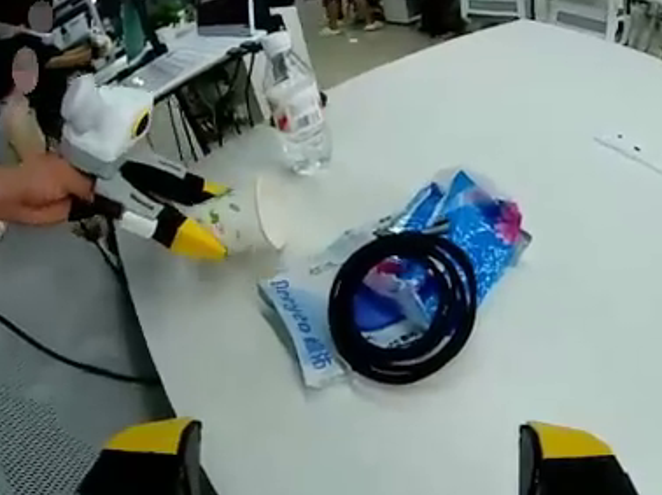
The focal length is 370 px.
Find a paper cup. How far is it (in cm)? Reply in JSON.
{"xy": [246, 217], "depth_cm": 30.3}
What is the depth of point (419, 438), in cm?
22.1
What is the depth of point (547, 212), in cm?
33.5
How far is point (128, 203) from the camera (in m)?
0.265
